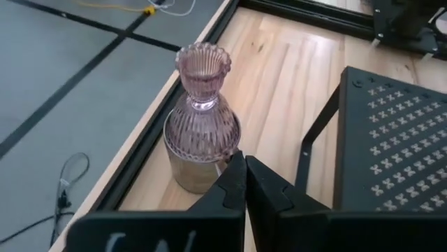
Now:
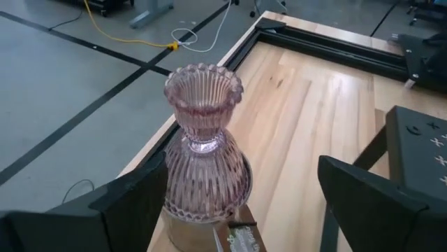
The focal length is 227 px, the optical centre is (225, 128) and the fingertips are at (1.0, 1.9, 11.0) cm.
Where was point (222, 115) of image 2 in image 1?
[218, 81]
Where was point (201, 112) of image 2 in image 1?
[204, 80]
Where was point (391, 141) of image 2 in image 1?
[341, 93]
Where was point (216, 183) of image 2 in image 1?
[215, 133]
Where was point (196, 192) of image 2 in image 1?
[200, 141]
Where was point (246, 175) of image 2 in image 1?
[236, 127]
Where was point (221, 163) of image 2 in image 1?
[218, 118]
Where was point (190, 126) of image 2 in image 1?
[195, 90]
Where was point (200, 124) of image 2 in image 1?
[202, 89]
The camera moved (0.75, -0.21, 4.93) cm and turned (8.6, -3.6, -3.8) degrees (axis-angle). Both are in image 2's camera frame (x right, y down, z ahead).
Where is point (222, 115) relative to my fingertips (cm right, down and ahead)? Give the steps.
In image 1: (218, 81)
Lens distortion: small
Without the rotation = (218, 81) rotated by (-8.6, 3.6, 3.8) degrees = (234, 116)
Disparity in x = 234 - 222 = 12 px
Pixels from centre = 234 - 225 = 9 px
Depth = (focal length · move right - pixels from centre · move ahead) / disparity = (227 · 0.75 - 9 · 4.93) / 12 = (170.25 - 44.37) / 12 = 125.88 / 12 = 10.5 cm
Right of the camera = (x - centre x) · depth / focal length = (222 - 225) · 10.5 / 227 = -0.1 cm
Down from the camera = (y - centre y) · depth / focal length = (115 - 128) · 10.5 / 227 = -0.6 cm
From the fingertips = (right, down, depth) - fingertips = (-0.1, -0.6, 10.5) - (1.0, 1.9, 11.0) = (-1.1, -2.5, -0.5) cm
Between the fingers? no
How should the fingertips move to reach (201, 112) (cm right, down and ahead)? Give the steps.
In image 1: (204, 80)
Lens distortion: small, but there's too little parallax to triangulate reliably
Depth by eye ≈ 10.4 cm
Right of the camera = (x - centre x) · depth / focal length = (201 - 225) · 10.4 / 227 = -1.1 cm
Down from the camera = (y - centre y) · depth / focal length = (112 - 128) · 10.4 / 227 = -0.7 cm
From the fingertips = (right, down, depth) - fingertips = (-1.1, -0.7, 10.4) - (1.0, 1.9, 11.0) = (-2.1, -2.6, -0.6) cm
Between the fingers? no
